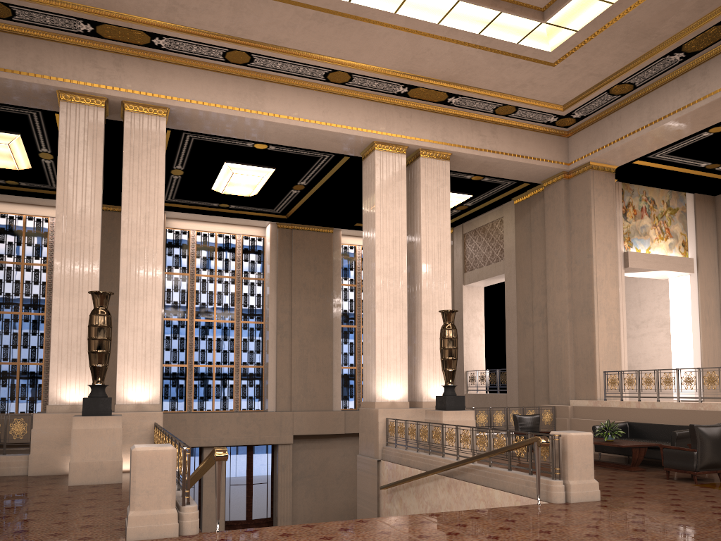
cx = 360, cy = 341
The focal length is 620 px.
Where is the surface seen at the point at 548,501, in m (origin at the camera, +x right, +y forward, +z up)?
(2.22, 7.34, -1.89)

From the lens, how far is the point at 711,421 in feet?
34.6

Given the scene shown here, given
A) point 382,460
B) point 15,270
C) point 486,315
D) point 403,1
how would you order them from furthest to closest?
1. point 486,315
2. point 15,270
3. point 382,460
4. point 403,1

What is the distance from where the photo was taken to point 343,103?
12.2m

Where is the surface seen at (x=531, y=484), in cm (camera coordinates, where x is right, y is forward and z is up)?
(210, 765, -177)

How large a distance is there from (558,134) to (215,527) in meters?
13.4

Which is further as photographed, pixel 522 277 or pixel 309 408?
pixel 309 408

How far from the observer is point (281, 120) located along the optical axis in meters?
11.7

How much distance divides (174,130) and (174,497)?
864 centimetres

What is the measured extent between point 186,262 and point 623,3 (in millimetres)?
12934

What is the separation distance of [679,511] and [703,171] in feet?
36.2

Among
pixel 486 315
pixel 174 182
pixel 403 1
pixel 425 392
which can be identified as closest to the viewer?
pixel 403 1

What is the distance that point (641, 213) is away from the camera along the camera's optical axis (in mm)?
15265

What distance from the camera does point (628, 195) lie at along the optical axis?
15142 millimetres

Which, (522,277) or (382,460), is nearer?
(382,460)

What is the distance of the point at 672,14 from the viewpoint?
9934 mm

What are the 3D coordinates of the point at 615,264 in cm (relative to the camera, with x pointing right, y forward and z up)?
(569, 1384, 172)

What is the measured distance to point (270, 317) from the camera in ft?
60.6

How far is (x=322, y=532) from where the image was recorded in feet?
18.9

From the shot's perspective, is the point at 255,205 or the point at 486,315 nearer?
the point at 255,205

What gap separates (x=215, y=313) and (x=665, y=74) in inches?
505

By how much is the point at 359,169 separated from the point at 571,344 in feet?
20.5

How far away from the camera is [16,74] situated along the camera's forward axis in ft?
33.1
